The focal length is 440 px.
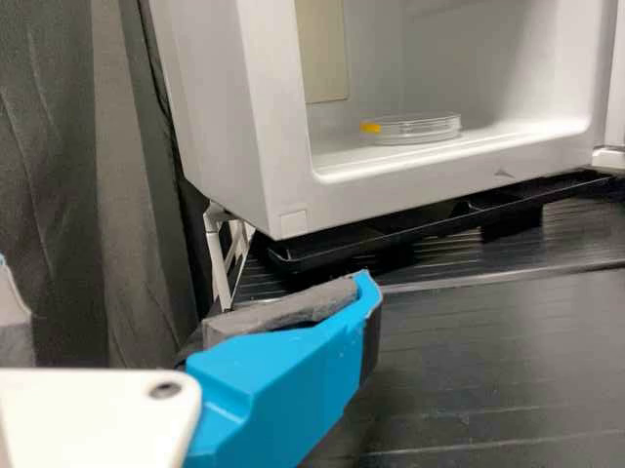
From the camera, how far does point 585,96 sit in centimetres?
37.5

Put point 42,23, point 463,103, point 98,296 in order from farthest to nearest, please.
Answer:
point 98,296, point 42,23, point 463,103

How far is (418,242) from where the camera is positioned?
363mm

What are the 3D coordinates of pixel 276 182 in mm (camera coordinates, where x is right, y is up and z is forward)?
(-20, 30, 271)

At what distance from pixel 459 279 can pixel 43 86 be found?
0.652 m

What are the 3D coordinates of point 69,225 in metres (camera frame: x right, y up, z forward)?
(-0.379, 0.008, 0.700)

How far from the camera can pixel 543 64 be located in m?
0.404

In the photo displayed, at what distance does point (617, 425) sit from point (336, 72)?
0.482m

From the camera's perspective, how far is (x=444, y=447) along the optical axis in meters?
0.163

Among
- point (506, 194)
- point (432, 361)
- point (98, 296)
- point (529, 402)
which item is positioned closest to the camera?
point (529, 402)

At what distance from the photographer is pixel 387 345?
0.227 meters

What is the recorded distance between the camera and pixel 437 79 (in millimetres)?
540

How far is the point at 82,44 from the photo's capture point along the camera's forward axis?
0.663 meters

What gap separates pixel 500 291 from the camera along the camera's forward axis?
27.1cm

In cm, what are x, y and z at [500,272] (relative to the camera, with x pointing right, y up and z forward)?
(12.8, -2.8, 29.6)

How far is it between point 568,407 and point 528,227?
21.6cm

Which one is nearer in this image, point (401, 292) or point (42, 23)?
point (401, 292)

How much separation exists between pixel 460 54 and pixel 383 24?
0.118 meters

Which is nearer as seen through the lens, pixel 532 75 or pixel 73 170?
pixel 532 75

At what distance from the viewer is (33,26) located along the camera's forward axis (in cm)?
62.6

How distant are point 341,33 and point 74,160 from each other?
1.477 ft

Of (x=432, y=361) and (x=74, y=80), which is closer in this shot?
(x=432, y=361)

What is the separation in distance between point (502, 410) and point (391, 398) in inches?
1.74
